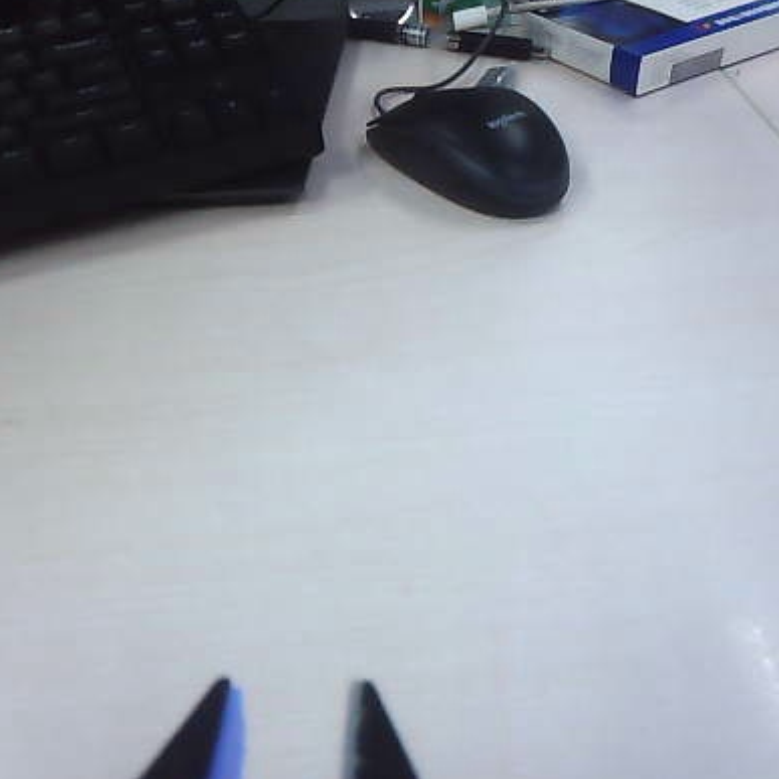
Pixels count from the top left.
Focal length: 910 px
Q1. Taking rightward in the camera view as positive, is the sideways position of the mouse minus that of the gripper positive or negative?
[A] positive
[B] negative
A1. A

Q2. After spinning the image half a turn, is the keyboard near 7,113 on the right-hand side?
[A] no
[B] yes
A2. B

